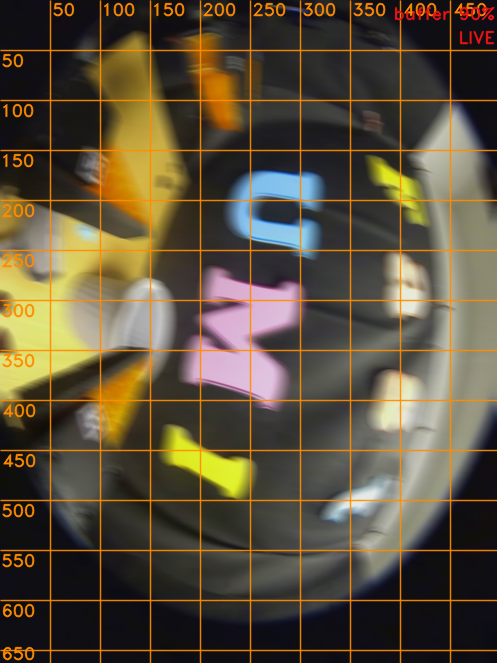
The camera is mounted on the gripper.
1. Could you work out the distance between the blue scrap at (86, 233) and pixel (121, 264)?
8.2 inches
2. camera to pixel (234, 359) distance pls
23.9 inches
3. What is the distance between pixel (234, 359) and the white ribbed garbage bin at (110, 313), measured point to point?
15.1 inches
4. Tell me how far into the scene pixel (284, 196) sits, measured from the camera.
24.1 inches
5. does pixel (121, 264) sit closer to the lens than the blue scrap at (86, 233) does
No
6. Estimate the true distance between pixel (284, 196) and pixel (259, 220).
5.0 inches
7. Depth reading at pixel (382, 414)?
21.1 inches
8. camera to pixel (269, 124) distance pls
24.2 inches
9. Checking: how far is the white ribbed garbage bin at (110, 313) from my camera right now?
12.2 inches
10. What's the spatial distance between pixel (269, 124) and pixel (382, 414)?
46.7 inches
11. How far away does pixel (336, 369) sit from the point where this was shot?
22.7 inches
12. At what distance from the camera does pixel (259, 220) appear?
25.3 inches
